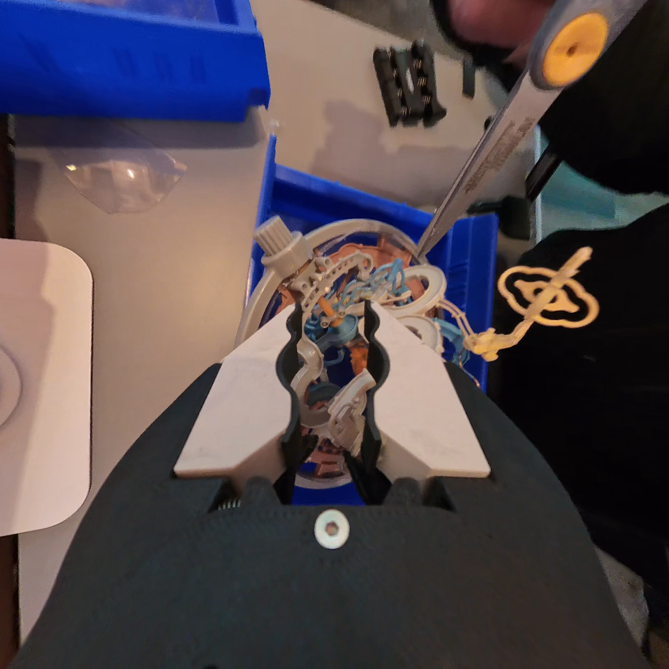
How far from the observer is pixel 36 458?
0.723 feet

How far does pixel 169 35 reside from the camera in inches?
7.01

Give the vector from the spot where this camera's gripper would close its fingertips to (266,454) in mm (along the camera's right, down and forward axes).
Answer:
(-16, 44, -85)

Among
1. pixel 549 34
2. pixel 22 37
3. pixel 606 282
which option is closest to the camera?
pixel 549 34

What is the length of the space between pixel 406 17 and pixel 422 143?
1.901 m

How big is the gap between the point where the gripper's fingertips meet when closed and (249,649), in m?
0.128

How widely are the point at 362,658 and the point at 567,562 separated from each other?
0.039m

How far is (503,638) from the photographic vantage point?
3.8 cm

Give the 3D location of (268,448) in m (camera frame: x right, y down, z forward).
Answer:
(-0.016, 0.027, 0.067)

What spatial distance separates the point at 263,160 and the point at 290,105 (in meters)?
0.072

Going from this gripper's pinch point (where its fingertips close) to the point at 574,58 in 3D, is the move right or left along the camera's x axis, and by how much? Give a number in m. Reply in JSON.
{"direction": "right", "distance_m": 0.079}

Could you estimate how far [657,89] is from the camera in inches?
8.45

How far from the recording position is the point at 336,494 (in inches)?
9.78

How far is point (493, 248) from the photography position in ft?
0.936

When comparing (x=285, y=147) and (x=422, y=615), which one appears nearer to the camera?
(x=422, y=615)

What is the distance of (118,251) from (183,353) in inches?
4.06

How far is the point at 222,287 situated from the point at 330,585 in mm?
268

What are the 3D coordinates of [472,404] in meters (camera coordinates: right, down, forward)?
(0.038, 0.020, 0.078)

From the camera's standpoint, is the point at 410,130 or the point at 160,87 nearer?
the point at 160,87

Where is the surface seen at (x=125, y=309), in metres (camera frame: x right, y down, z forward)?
(-0.183, -0.022, 0.245)

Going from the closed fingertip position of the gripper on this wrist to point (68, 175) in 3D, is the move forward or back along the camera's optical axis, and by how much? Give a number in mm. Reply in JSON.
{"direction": "forward", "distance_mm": 81}

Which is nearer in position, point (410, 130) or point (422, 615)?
point (422, 615)

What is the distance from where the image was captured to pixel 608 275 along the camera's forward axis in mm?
282

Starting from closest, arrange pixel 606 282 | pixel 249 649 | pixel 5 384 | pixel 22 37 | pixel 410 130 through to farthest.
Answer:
1. pixel 249 649
2. pixel 22 37
3. pixel 5 384
4. pixel 606 282
5. pixel 410 130

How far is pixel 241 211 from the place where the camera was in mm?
280

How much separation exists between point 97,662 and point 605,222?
3.087 meters

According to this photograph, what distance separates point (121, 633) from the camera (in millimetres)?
39
